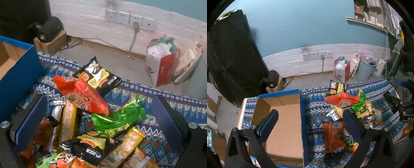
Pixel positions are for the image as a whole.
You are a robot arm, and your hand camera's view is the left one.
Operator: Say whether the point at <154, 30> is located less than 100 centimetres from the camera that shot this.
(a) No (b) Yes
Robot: b
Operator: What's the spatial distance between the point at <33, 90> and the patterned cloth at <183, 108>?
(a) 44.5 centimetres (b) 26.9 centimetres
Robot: a
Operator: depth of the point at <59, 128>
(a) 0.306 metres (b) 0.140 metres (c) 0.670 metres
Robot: a
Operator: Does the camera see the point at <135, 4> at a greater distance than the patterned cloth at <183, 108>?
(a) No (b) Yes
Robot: b
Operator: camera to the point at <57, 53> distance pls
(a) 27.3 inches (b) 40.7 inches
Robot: b
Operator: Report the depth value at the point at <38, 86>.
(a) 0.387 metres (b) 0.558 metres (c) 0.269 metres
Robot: a
